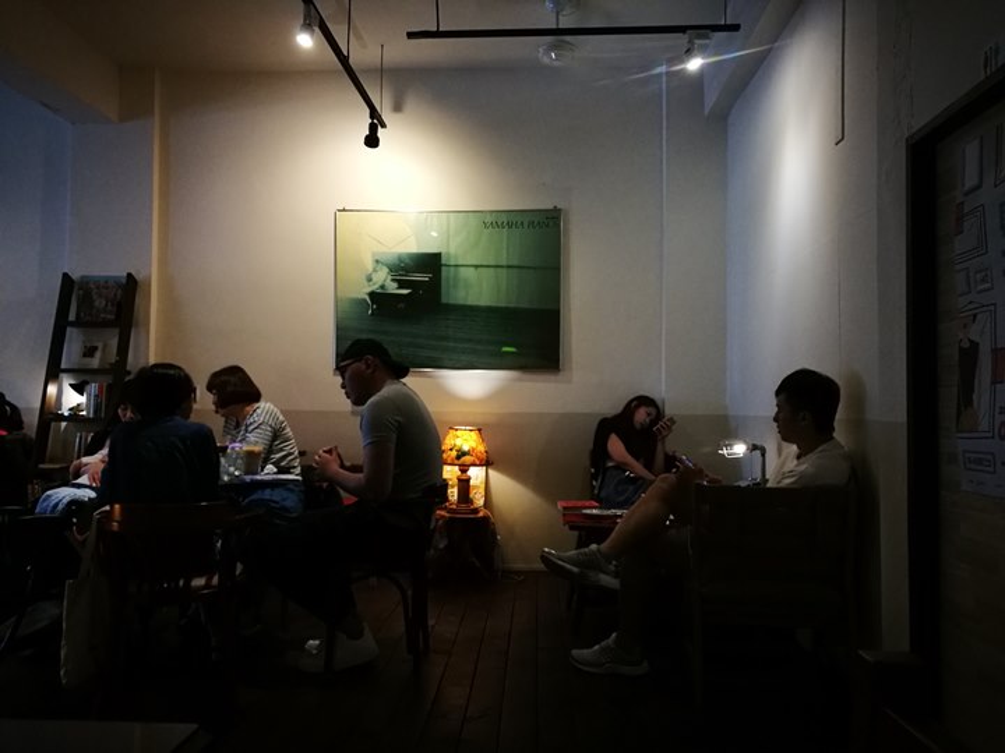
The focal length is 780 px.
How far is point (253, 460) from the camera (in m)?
3.125
